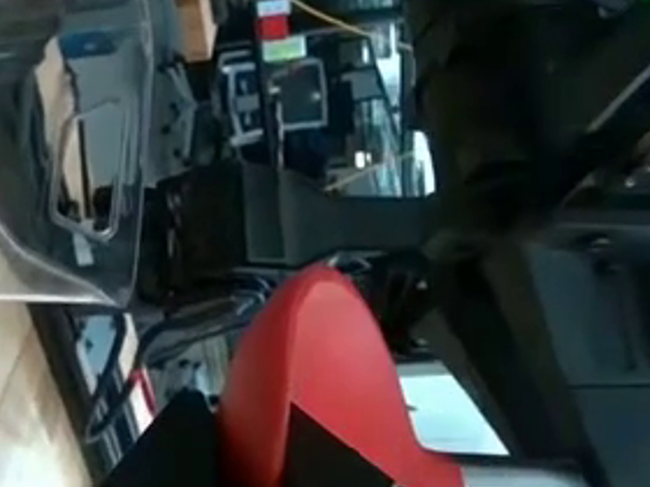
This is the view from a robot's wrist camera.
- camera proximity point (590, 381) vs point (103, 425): point (590, 381)
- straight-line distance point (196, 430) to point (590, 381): 6 inches
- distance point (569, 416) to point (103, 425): 14 inches
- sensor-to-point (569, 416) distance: 8 inches
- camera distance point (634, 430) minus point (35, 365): -9 inches
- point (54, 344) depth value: 18 inches
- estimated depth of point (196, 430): 3 inches
